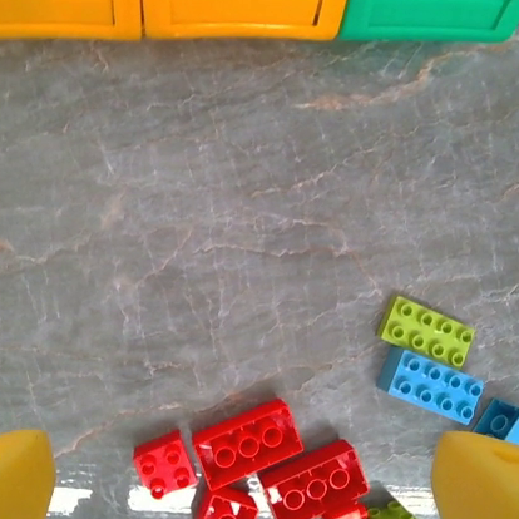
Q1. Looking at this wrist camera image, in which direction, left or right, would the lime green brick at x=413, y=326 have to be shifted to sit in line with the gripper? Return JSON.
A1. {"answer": "left"}

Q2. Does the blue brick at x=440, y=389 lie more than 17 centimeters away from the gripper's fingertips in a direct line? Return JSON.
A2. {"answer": true}

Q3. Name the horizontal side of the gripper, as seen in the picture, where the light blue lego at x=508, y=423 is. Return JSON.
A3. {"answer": "right"}

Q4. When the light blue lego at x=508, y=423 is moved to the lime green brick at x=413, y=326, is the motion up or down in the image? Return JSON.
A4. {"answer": "up"}

